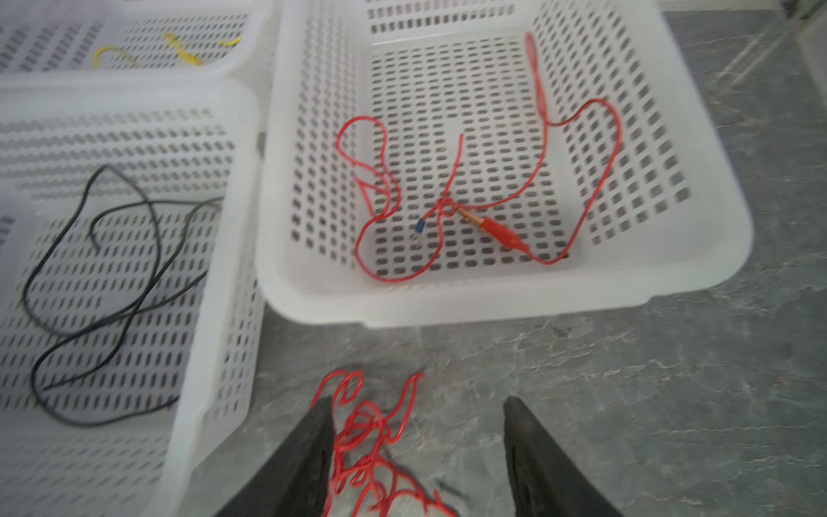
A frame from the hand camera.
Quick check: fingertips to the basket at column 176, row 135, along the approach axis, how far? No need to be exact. About 19 cm, forward only.
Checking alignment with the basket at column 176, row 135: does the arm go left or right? Going by the photo, left.
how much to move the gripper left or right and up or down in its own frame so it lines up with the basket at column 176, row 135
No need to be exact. You'd move 20 cm to the left and 6 cm up.
